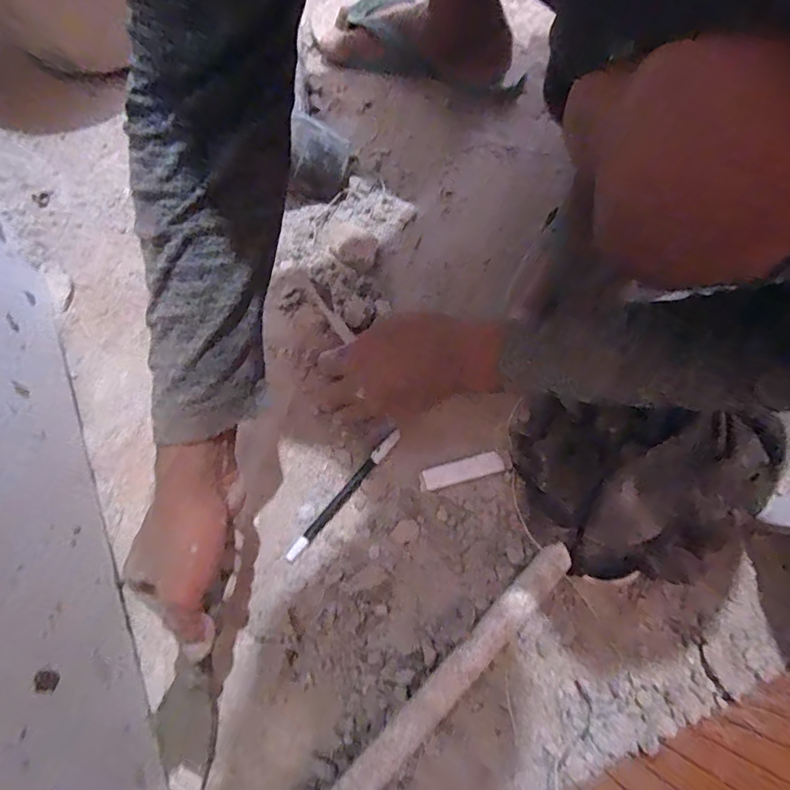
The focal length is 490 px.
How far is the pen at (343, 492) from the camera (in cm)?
44.2
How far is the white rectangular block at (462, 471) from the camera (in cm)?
45.3
